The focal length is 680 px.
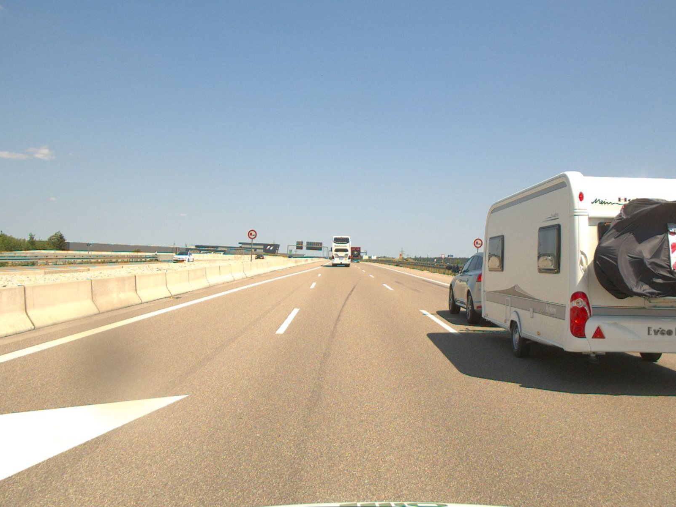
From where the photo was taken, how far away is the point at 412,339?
40.8 ft

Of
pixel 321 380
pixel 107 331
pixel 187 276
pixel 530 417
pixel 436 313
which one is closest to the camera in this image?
pixel 530 417

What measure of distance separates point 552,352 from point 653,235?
2.97 m

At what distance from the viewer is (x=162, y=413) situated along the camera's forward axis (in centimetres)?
657

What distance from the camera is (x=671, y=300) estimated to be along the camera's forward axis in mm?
6536

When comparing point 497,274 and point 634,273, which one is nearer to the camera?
point 634,273

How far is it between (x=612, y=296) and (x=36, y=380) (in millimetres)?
6446

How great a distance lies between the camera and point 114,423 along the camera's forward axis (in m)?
6.11

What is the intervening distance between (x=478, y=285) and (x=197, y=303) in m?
9.07

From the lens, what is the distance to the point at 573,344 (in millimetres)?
8041

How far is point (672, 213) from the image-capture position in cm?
647

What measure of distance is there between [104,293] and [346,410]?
12.4 m

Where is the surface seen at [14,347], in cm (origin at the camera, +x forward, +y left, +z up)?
(1059, 495, -138)

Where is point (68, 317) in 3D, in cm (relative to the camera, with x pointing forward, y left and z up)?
(1480, 577, -131)

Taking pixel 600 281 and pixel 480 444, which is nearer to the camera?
pixel 480 444

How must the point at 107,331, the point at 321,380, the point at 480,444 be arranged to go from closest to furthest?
the point at 480,444
the point at 321,380
the point at 107,331

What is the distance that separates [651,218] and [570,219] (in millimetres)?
1347

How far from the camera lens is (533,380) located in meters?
8.56

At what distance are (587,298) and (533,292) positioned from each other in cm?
216

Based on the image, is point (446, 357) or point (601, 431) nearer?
point (601, 431)

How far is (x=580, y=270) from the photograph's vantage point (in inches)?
277

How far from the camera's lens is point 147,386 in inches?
307

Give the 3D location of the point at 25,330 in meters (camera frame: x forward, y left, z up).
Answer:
(12.81, 5.79, -1.35)
